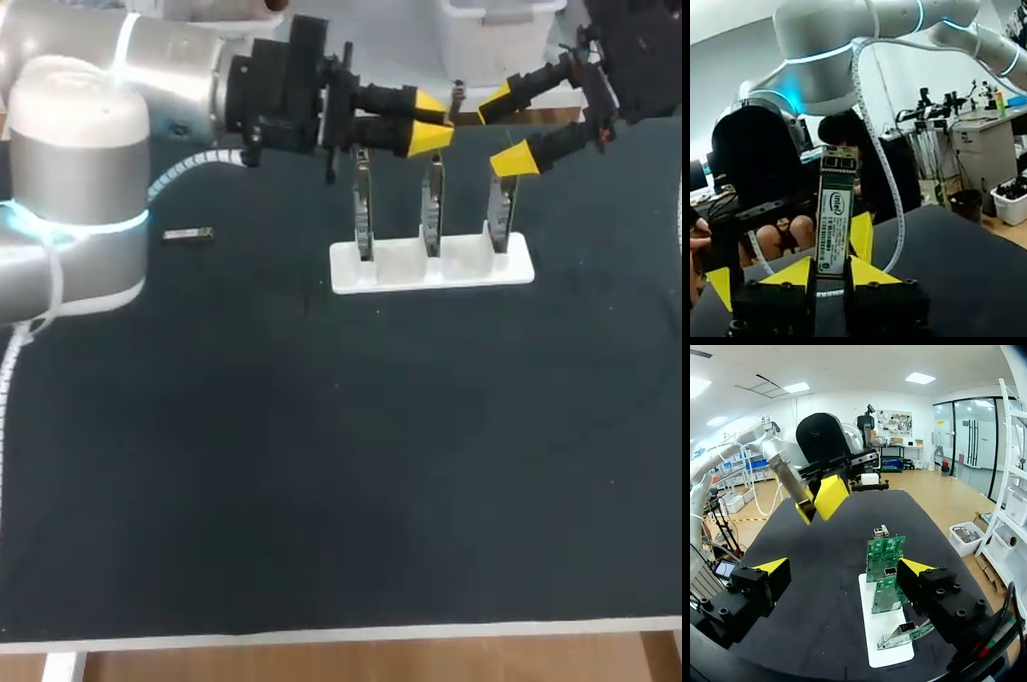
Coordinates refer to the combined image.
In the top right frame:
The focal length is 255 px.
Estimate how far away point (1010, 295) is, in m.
0.269
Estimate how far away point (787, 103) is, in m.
0.348
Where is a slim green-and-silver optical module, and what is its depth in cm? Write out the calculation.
Location: (835, 212)
Endpoints: (830, 278), (840, 148)
Size in the image = √((840 - 830)² + (278 - 148)²) = 130 px
Physical size ≈ 5.6 cm
Depth = focal length × physical size / size in the image = 255 × 5.6 / 130 = 11.0 cm
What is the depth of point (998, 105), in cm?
168.4
